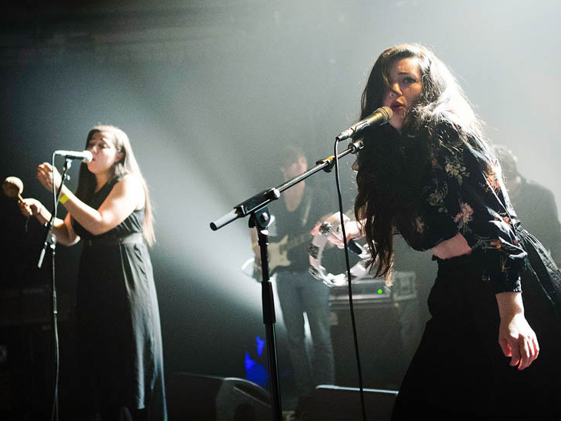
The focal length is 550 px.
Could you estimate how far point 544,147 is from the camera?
126 inches

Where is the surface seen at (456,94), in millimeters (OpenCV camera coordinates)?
(583, -385, 1812)

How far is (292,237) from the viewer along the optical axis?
375cm

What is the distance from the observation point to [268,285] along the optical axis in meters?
1.58

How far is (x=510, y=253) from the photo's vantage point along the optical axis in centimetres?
139

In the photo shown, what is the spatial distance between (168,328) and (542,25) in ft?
10.1

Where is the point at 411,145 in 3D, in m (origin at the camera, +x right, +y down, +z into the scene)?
(0.40, -0.20, 1.68)

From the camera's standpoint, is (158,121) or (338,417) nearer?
(338,417)

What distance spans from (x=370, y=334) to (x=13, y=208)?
101 inches

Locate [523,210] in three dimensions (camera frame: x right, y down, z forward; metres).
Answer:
(1.44, 0.00, 3.22)

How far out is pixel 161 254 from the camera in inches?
153

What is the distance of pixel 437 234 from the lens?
4.95 ft

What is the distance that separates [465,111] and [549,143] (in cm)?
172

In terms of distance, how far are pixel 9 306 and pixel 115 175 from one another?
1.13 m

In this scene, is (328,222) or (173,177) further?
(173,177)

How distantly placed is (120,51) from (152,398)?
2379 millimetres

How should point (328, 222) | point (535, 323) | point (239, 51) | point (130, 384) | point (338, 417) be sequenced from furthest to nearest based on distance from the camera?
point (239, 51), point (130, 384), point (338, 417), point (328, 222), point (535, 323)

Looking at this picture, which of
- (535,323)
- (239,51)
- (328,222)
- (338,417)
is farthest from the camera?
(239,51)

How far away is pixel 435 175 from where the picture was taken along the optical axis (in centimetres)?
151

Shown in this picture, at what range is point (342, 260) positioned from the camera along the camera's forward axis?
3.65 meters

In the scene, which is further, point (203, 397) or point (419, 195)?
point (203, 397)

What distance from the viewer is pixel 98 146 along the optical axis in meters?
3.59

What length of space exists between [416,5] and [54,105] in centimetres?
257
